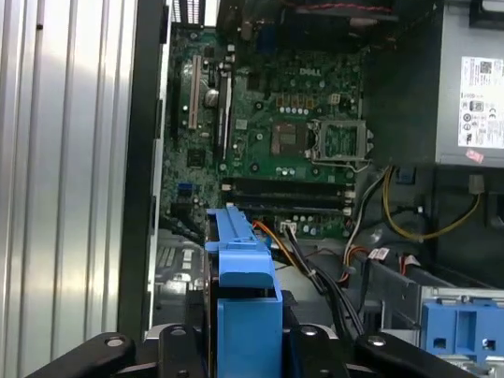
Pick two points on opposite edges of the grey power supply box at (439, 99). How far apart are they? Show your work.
True size: about 14.2 cm
Edges: (439, 2), (439, 163)
Size in pixels = 163 - 2 = 161 px
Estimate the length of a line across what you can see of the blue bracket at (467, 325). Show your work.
True size: about 4.3 cm
Edges: (467, 303), (467, 356)
Size in pixels = 356 - 303 = 53 px
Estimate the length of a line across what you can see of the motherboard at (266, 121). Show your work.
True size: about 20.3 cm
Edges: (257, 218), (273, 52)
Size in pixels = sqrt((273 - 257)^2 + (218 - 52)^2) = 167 px
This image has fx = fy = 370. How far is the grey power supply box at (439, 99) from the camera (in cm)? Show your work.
Distance = focal length * true size / size in pixels = 370 * 14.2 / 161 = 32.6 cm
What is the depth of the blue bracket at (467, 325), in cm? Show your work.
Distance = focal length * true size / size in pixels = 370 * 4.3 / 53 = 30.0 cm
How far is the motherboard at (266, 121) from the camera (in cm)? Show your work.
Distance = focal length * true size / size in pixels = 370 * 20.3 / 167 = 45.0 cm
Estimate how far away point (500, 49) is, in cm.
31.8
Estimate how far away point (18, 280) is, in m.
0.453
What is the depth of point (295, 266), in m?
0.399
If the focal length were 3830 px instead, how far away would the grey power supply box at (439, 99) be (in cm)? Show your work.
Distance = focal length * true size / size in pixels = 3830 * 14.2 / 161 = 337.8 cm
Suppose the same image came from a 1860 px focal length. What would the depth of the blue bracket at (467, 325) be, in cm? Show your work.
Distance = focal length * true size / size in pixels = 1860 * 4.3 / 53 = 150.9 cm
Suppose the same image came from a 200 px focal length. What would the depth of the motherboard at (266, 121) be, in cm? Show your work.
Distance = focal length * true size / size in pixels = 200 * 20.3 / 167 = 24.3 cm
